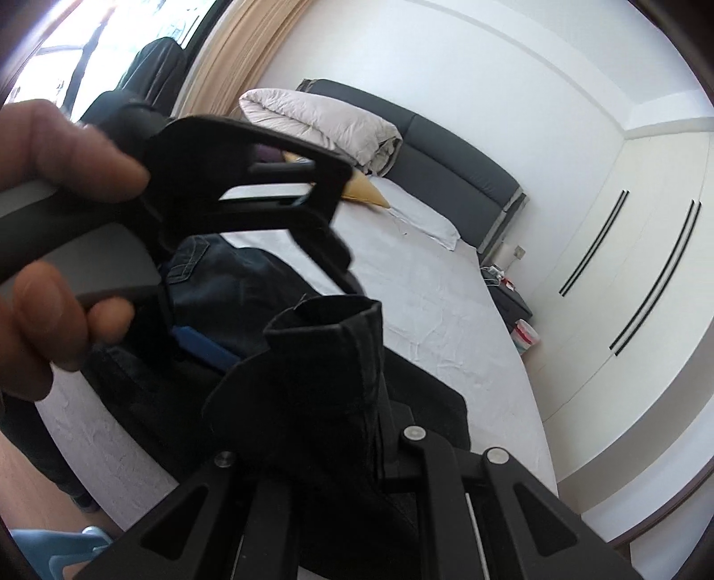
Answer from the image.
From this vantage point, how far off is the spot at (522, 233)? The spot at (522, 233) sits about 75.1 inches away.
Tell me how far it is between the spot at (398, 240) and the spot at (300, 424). I'd say 34.4 inches.
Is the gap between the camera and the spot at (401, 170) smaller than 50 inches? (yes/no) No.
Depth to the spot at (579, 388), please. About 44.6 inches from the camera.
